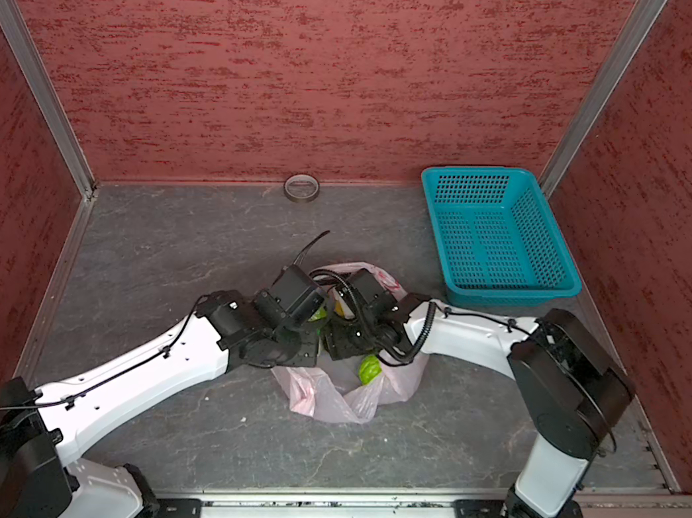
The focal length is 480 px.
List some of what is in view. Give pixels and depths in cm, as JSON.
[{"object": "teal plastic basket", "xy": [500, 241], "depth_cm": 113.0}]
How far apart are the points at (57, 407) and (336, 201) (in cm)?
87.7
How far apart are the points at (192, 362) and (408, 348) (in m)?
0.331
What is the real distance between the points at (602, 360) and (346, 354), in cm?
41.1
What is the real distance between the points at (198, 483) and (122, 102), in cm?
80.0
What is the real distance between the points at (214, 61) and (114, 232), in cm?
46.4
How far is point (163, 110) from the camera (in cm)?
109.9
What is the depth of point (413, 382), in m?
0.803
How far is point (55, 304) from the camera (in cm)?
104.1
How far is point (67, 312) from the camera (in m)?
1.008
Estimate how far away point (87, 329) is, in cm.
97.7
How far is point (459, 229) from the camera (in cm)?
115.4
